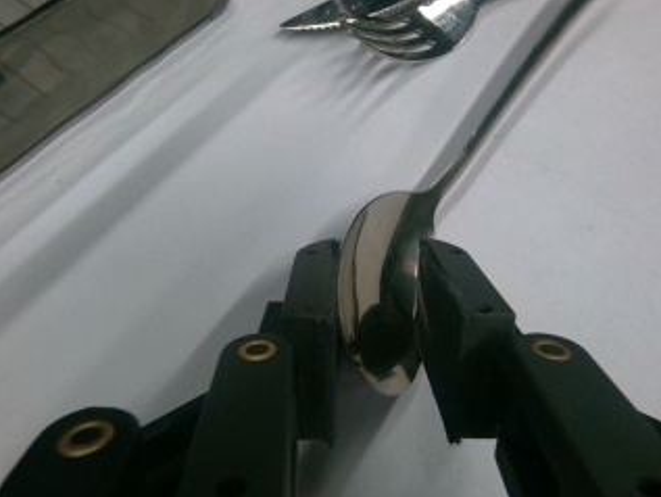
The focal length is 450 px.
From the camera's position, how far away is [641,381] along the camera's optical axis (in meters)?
0.11

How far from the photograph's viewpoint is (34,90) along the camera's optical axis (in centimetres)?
10.8

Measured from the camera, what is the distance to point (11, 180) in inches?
4.57

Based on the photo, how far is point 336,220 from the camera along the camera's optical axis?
0.397ft

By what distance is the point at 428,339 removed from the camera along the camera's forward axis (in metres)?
0.09

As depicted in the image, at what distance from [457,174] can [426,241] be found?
4.4 cm

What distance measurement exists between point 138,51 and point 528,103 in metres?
0.12

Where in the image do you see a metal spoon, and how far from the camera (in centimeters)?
(380, 297), 9.1 centimeters

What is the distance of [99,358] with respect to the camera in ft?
0.33

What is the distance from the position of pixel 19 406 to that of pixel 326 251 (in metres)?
0.07

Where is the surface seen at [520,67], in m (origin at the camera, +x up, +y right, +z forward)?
(0.061, 0.064, 0.151)

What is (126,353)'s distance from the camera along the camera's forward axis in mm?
102

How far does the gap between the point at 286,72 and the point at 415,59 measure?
43 millimetres

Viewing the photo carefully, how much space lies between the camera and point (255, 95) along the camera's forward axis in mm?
136

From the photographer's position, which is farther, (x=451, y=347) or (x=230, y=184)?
(x=230, y=184)

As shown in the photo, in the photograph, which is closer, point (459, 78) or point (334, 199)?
point (334, 199)

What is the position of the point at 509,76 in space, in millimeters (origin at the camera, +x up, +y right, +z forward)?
(57, 60, 149)

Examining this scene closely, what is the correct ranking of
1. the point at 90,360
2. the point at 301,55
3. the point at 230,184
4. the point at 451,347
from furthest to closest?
the point at 301,55 > the point at 230,184 > the point at 90,360 > the point at 451,347
